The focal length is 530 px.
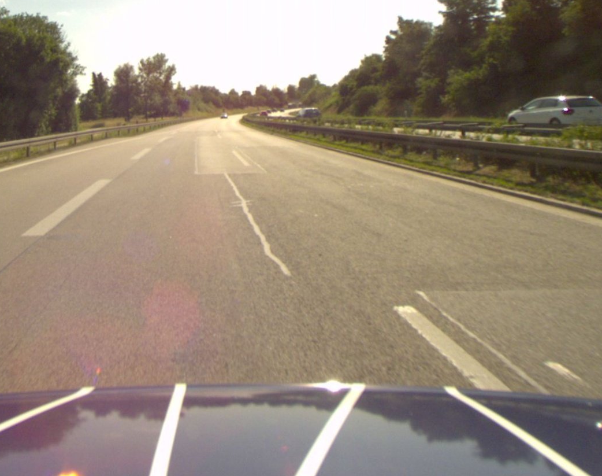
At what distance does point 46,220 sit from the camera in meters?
7.97

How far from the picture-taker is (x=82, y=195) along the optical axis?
1044cm

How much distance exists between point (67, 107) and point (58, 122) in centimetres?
249

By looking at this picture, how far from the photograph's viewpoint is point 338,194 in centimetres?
1093

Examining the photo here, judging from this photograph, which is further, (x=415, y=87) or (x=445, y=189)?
(x=415, y=87)

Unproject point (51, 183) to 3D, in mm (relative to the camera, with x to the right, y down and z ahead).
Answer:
(-6237, -1226, 12252)

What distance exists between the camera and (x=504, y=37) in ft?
143

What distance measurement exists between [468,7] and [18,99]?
158ft

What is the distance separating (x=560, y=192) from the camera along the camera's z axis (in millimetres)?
10069

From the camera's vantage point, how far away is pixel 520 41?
4157cm

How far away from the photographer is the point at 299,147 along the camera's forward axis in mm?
24149

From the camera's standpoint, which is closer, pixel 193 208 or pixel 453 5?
pixel 193 208

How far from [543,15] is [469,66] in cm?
1112

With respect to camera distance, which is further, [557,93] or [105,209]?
[557,93]

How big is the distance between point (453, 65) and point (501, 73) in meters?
9.71

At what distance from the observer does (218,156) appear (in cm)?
1982

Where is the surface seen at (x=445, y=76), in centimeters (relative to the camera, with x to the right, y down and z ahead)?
(1429, -1655, 5588)

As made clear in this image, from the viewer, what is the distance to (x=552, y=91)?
4103cm

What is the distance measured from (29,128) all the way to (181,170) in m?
43.0

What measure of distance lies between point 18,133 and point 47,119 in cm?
819

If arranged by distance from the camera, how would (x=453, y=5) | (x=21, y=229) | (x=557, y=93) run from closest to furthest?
(x=21, y=229) < (x=557, y=93) < (x=453, y=5)

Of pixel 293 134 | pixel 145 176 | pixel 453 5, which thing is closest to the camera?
pixel 145 176

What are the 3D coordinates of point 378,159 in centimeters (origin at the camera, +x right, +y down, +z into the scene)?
(222, -242, 1678)
